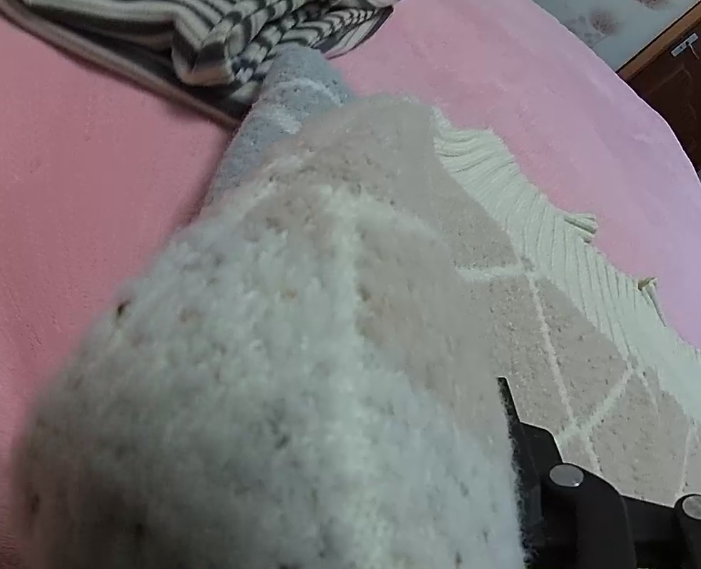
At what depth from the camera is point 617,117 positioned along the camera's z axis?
2.137ft

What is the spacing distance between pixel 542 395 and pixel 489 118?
0.820 feet

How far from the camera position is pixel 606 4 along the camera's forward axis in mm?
1393

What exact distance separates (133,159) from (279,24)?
0.09 metres

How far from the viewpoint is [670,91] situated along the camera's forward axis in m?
1.98

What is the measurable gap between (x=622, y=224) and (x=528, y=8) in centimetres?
80.4

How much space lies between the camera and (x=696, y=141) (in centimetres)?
209.4

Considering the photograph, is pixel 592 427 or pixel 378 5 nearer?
pixel 592 427

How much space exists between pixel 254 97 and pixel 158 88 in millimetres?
46

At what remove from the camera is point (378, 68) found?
0.27 meters

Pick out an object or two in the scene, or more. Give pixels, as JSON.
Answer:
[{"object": "sweater", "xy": [290, 439]}]

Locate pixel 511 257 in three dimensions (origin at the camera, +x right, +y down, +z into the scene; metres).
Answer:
(0.066, -0.011, 0.173)

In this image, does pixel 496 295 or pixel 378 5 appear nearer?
pixel 496 295

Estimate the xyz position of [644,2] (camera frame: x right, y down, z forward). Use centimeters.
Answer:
(122.2, -126.6, 129.9)

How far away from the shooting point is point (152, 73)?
0.521 ft

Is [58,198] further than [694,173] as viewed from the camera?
No

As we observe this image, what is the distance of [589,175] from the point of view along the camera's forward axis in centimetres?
37.2

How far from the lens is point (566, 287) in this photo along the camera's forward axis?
188 millimetres
